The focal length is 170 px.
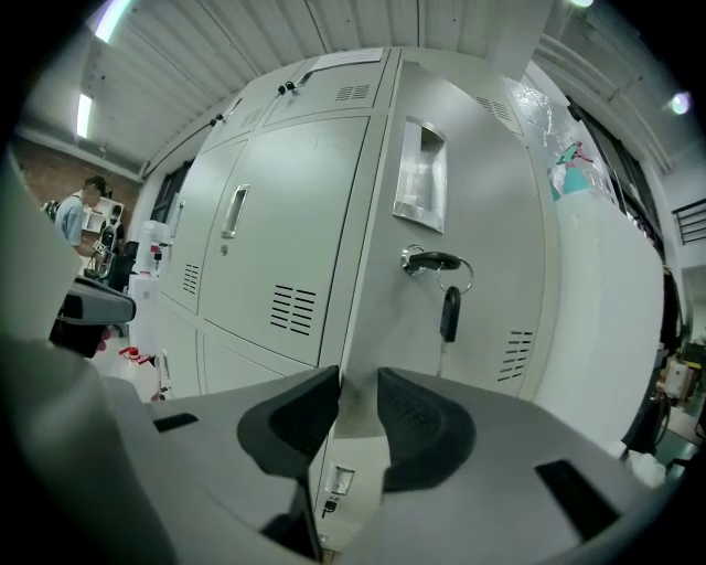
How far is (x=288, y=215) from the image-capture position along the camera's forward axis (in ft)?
0.775

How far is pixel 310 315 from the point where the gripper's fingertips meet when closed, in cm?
12.4

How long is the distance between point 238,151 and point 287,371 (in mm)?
486

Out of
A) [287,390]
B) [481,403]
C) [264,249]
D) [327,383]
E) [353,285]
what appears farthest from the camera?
[264,249]

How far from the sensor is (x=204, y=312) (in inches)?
10.62

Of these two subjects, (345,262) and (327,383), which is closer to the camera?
(327,383)

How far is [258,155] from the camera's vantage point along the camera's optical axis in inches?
10.52

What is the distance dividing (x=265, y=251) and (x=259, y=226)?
48mm

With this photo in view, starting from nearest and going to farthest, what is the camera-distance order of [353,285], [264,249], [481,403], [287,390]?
[481,403]
[287,390]
[353,285]
[264,249]

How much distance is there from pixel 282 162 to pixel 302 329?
11.49 inches

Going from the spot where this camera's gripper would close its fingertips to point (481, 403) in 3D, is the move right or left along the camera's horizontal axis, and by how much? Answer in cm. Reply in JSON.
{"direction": "right", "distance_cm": 5.6}

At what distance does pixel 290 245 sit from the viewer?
23.2cm

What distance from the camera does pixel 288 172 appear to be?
244 millimetres

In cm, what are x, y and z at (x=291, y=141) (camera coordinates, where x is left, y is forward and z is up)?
(12.3, 25.1, 27.8)

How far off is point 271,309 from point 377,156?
0.280 meters

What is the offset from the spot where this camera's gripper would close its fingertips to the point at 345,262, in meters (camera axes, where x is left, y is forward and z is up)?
(0.005, 0.106, 0.084)

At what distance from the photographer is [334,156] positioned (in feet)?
0.748

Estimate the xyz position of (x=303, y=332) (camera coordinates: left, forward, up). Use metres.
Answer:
(0.071, 0.219, -0.064)

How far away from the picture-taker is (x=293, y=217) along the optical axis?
234 mm

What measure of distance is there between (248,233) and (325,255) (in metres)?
0.156

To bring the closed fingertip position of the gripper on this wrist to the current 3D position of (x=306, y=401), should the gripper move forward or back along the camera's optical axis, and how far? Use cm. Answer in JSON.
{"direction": "back", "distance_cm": 3.8}

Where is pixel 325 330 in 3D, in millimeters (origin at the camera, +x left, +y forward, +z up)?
(38, 212, -58)

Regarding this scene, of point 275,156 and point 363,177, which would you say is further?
point 275,156

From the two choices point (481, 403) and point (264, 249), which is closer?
point (481, 403)

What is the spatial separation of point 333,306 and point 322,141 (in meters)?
0.281

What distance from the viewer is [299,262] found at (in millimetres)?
226

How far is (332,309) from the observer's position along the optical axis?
0.696 ft
